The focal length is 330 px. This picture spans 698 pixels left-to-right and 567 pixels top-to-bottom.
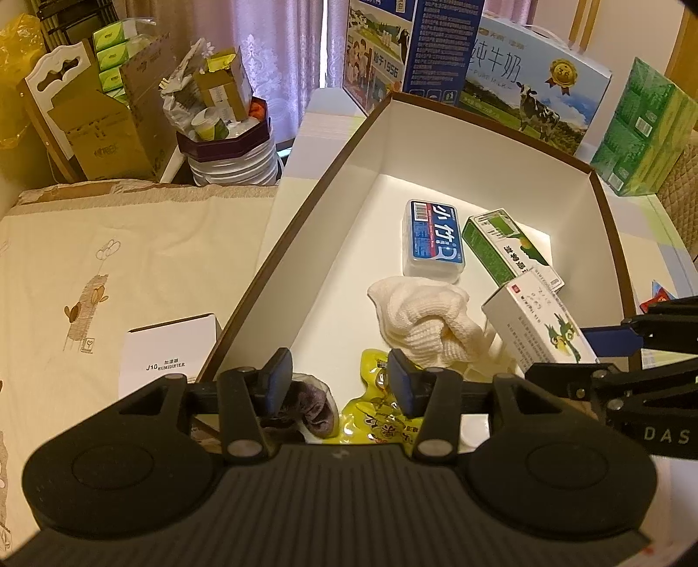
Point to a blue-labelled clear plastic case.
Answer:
[434,240]

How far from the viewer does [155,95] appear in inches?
29.74

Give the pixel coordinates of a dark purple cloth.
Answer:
(316, 408)

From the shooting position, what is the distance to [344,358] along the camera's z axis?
0.26 metres

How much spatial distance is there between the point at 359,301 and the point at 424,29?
31.0 centimetres

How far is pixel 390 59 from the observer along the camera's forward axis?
352 mm

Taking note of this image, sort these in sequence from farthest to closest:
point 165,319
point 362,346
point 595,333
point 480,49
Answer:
point 165,319 → point 480,49 → point 362,346 → point 595,333

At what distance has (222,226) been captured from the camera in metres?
0.71

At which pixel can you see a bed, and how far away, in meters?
(87, 271), 0.618 meters

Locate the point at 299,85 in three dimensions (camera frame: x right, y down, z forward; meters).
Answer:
(-0.191, -0.865, 1.294)

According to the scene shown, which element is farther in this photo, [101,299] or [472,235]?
[101,299]

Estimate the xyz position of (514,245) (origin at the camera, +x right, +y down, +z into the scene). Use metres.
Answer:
(0.178, -0.032, 0.301)

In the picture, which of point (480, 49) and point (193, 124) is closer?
point (480, 49)

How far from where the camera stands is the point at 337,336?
0.27 metres

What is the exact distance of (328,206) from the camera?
9.31 inches

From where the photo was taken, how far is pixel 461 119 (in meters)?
0.30

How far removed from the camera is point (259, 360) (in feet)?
0.64

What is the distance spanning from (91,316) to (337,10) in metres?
1.33

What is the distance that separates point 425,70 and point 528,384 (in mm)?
377

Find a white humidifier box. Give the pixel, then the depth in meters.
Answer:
(168, 360), 0.324 meters

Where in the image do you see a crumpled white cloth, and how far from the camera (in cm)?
(425, 325), 23.2 cm

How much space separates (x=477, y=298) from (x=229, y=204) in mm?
630

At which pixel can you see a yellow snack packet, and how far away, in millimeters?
[375, 419], 221 millimeters
